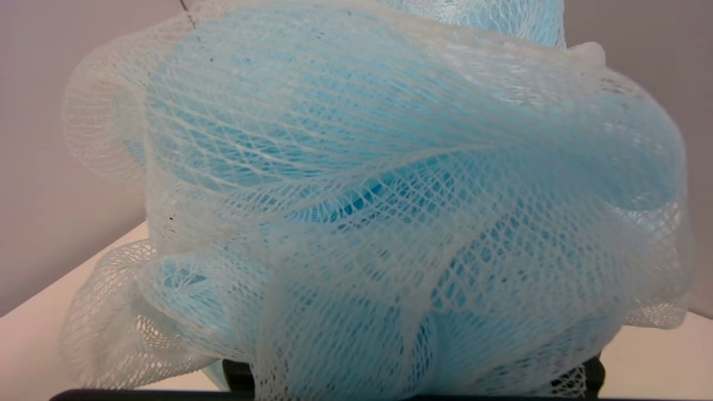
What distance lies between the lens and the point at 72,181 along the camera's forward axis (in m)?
0.45

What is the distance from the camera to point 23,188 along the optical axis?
0.42 metres

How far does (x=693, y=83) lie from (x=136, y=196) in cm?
58.0

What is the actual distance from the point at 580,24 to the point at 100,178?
21.05 inches

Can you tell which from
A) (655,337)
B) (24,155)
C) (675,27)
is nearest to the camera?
(675,27)

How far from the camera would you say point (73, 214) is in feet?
1.51

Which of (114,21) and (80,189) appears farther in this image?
(80,189)

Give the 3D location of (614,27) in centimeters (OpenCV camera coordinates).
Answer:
(12.2, -8.4, 17.2)

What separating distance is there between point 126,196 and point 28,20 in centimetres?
22.0

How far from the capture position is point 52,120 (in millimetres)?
412

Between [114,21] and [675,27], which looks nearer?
[675,27]

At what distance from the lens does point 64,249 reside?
469 mm

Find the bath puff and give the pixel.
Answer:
(390, 195)

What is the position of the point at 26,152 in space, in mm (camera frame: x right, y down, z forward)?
(-380, -57, 408)

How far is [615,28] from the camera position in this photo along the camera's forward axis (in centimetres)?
17.2

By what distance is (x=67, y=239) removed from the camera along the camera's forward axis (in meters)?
0.47

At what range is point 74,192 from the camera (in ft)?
1.49

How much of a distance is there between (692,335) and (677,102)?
151mm
